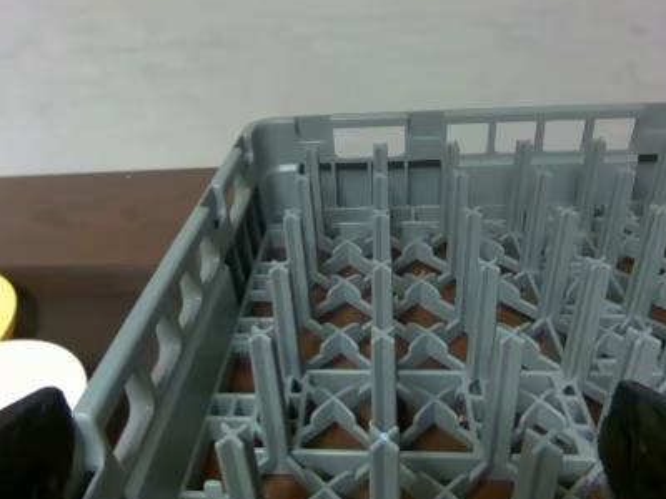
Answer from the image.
Is the grey rack at (412, 293) located on the left relative to the gripper in this image? Answer yes or no. -> no
